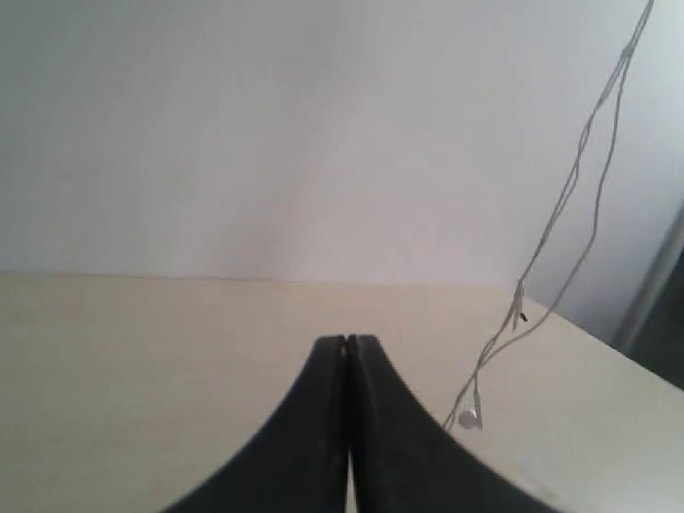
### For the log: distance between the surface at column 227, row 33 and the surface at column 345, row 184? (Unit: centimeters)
27.3 centimeters

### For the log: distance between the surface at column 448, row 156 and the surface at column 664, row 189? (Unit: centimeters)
72.7 centimeters

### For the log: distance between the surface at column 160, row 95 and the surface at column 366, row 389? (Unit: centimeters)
58.7 centimeters

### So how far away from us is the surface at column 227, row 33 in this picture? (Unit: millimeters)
609 millimeters.

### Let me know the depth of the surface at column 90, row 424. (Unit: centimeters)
About 43.5 centimeters from the camera.

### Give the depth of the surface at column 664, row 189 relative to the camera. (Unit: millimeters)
Around 1295 millimeters.

